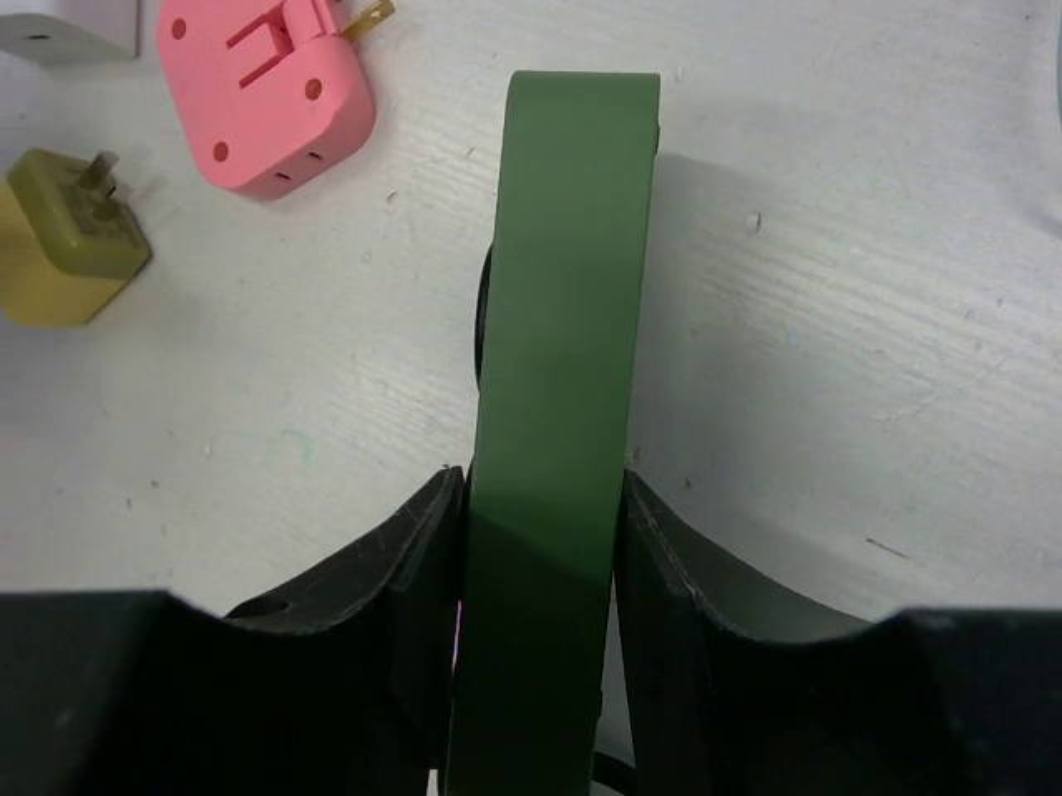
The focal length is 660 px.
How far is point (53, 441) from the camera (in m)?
0.244
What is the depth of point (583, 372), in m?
0.118
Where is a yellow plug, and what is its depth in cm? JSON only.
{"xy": [72, 241], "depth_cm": 19.8}
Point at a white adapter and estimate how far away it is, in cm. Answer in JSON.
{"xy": [50, 32], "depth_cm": 20.2}
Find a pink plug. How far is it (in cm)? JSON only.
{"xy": [263, 73], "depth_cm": 18.3}
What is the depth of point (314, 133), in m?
0.176
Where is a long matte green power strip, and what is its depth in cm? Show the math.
Position in the image: (581, 131)
Endpoints: (479, 427), (624, 442)
Size in the image = √((624 − 479)² + (442 − 427)²) = 146 px
Real size ≈ 2.7 cm
Distance = focal length × real size ÷ size in the image = 660 × 2.7 ÷ 146 = 12.2 cm
